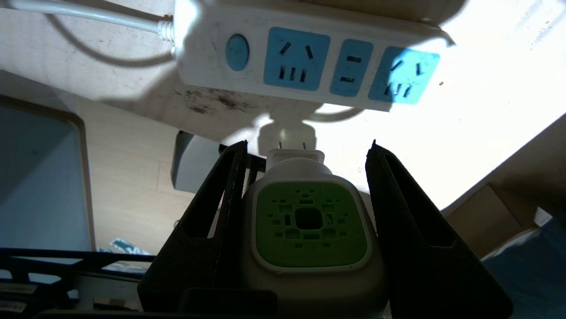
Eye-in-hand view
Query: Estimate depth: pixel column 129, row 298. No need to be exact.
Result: Depth: 0.36 metres.
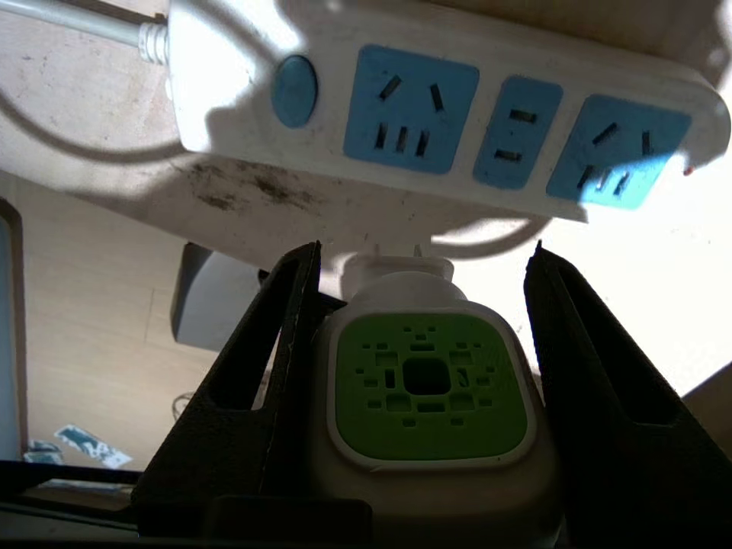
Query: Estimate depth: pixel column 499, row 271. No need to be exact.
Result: Depth: 0.22 metres.
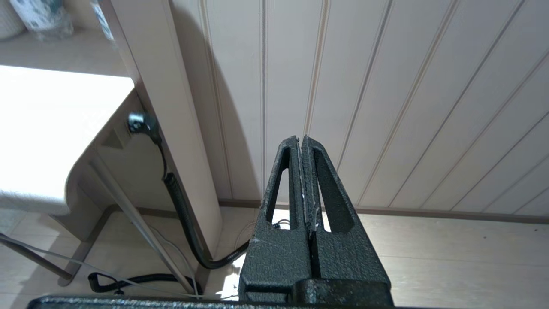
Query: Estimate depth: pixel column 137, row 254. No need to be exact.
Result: Depth: 1.00 metres.
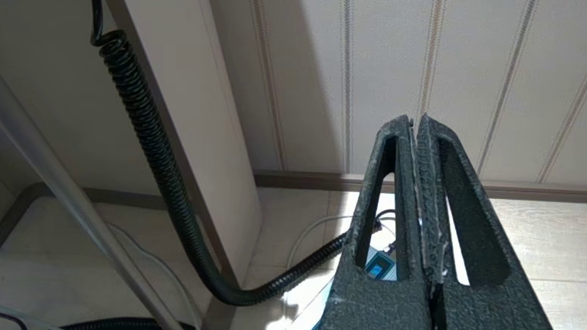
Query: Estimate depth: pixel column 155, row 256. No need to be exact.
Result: Depth: 0.93 metres.
